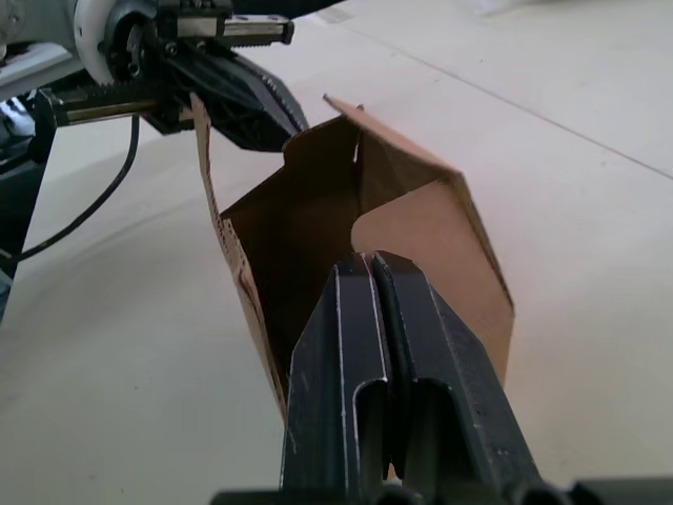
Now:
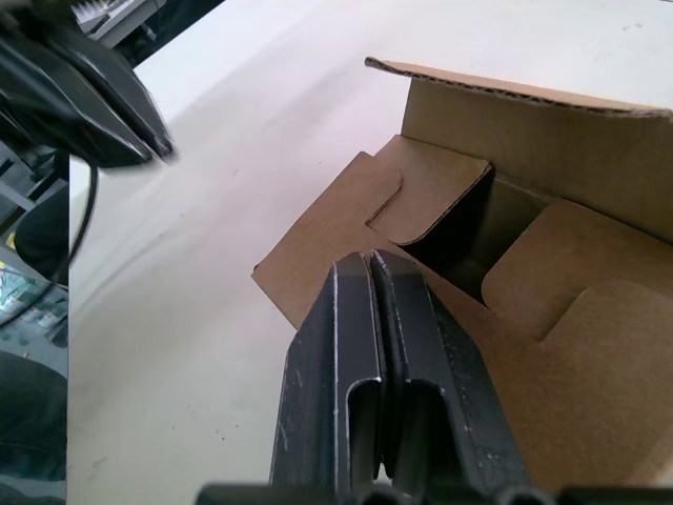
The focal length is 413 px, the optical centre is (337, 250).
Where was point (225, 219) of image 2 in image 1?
[193, 209]
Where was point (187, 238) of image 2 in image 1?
[155, 217]
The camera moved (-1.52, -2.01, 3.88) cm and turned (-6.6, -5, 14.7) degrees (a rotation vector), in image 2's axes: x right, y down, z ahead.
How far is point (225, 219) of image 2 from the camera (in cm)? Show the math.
In image 1: (193, 209)
Lens distortion: small
With the camera's turn undone = (193, 209) rotated by (6.6, 5, -14.7) degrees = (219, 196)
Shift in y = 196 - 219 = -23 px
Pixels from centre = 196 - 250 = -54 px
Depth = (focal length * move down - pixels from centre * move ahead) / shift = (413 * (-2.01) - (-54) * 3.88) / (-23) = (-830.13 - (-209.52)) / (-23) = -620.61 / (-23) = 27.0 cm
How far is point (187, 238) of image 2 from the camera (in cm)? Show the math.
In image 1: (155, 217)
Lens distortion: small
With the camera's turn undone = (155, 217) rotated by (6.6, 5, -14.7) degrees = (186, 213)
Shift in y = 213 - 238 = -25 px
Pixels from centre = 213 - 250 = -37 px
Depth = (focal length * move down - pixels from centre * move ahead) / shift = (413 * (-2.01) - (-37) * 3.88) / (-25) = (-830.13 - (-143.56)) / (-25) = -686.57 / (-25) = 27.5 cm
